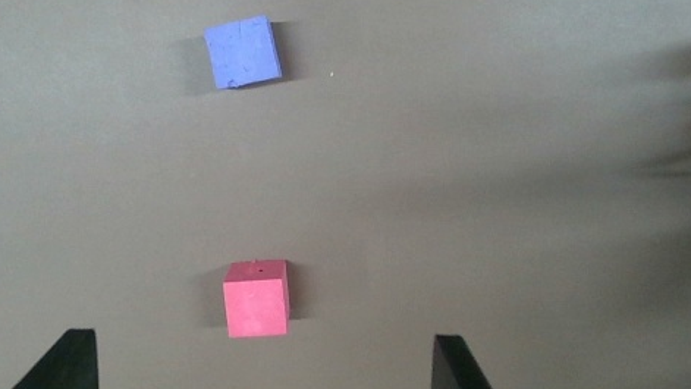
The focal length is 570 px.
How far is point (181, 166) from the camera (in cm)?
61.4
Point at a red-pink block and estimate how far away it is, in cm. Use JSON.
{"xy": [257, 300], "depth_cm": 57.4}
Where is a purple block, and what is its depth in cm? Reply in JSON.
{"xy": [241, 56], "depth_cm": 54.5}
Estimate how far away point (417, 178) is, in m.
0.610
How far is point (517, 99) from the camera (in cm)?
59.6
